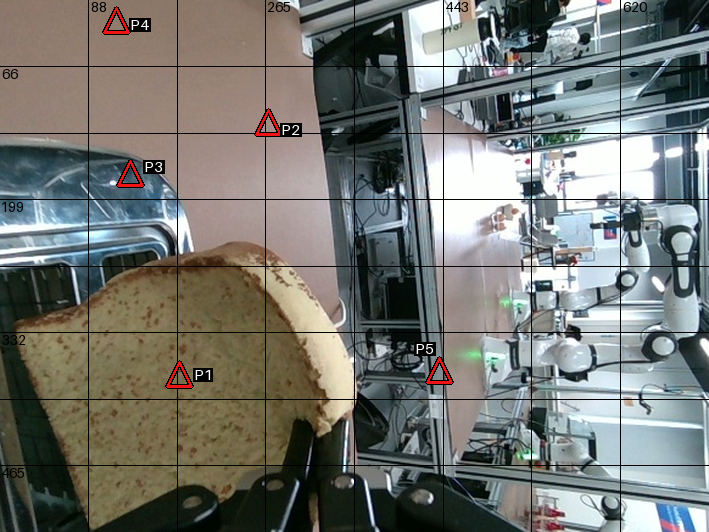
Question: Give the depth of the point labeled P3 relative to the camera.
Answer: 0.252 meters

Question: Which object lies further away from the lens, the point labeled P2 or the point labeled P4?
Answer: the point labeled P2

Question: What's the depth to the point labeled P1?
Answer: 0.173 meters

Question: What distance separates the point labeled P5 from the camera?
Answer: 1.510 meters

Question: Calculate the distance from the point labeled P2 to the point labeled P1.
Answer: 0.562 meters

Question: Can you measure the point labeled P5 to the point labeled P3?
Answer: 1.374 meters

